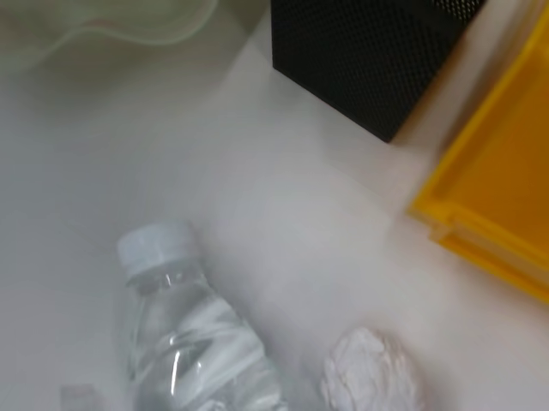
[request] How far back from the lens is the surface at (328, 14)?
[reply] From the viewpoint of this photo, the surface at (328, 14) is 187 millimetres away.
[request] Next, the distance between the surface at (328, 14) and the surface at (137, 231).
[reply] The estimated distance from the surface at (137, 231) to the surface at (328, 14) is 113 millimetres.
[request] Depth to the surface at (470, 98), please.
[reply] The distance between the lens and the surface at (470, 98) is 259 millimetres.
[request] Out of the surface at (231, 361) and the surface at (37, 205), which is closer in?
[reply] When the surface at (231, 361) and the surface at (37, 205) are compared by distance to the camera, the closer is the surface at (231, 361).
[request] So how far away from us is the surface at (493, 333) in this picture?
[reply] The z-distance from the camera to the surface at (493, 333) is 238 millimetres.
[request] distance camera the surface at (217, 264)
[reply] Relative to the camera, the surface at (217, 264) sits at a depth of 245 millimetres.
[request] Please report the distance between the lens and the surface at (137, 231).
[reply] The estimated depth of the surface at (137, 231) from the camera is 214 millimetres.
